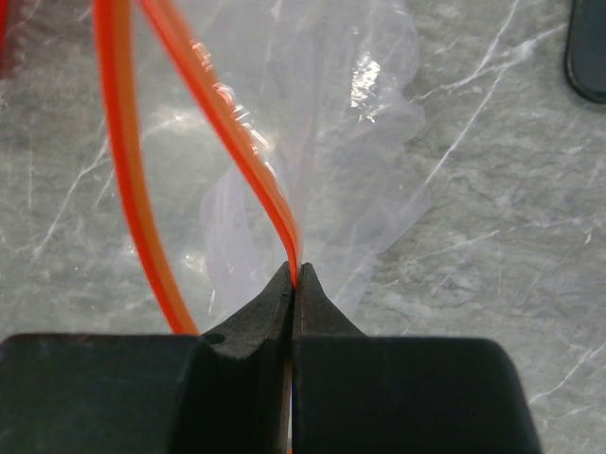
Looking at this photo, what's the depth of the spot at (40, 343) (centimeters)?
About 3.4 cm.
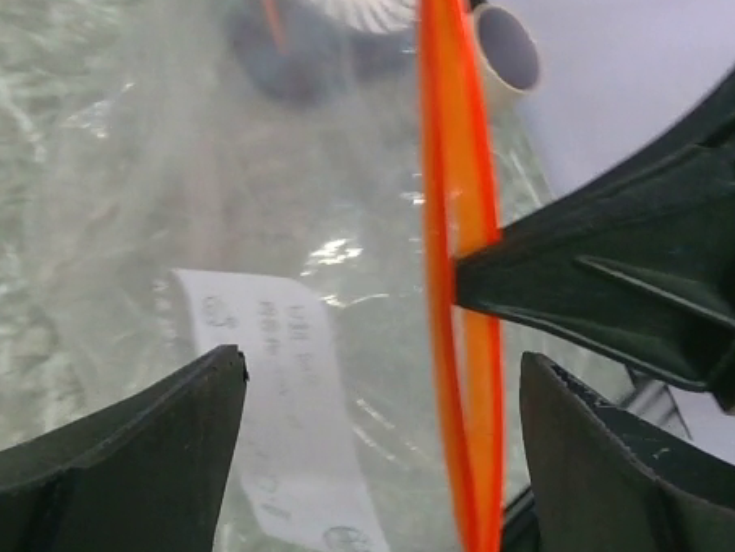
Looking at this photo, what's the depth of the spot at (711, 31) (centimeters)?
About 60.1 cm.
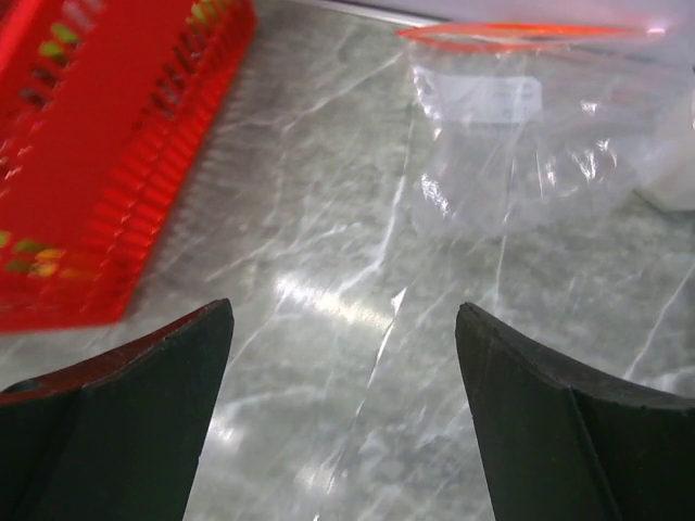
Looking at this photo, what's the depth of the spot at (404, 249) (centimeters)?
About 41.2 cm.
